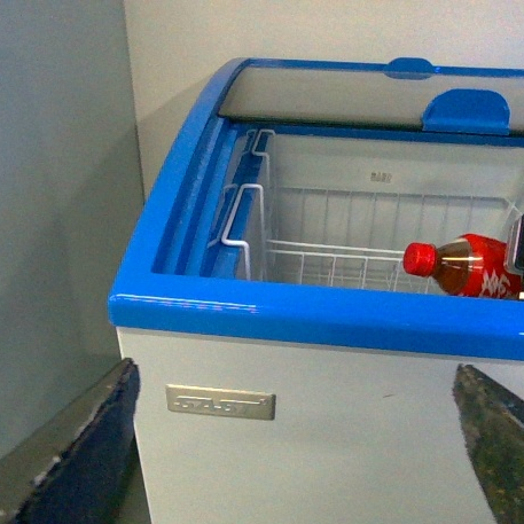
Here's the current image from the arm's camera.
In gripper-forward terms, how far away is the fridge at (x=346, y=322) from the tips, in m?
0.124 m.
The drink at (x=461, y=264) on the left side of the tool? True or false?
False.
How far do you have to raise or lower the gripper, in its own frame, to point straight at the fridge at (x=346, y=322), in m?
Down: 0.072 m.
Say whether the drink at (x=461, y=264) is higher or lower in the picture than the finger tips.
Higher.
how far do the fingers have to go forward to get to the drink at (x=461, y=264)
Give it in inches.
10.0 in.
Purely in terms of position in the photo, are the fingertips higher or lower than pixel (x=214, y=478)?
Higher.
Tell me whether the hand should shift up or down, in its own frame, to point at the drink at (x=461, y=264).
Down.
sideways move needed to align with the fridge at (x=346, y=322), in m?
Right: 0.041 m.
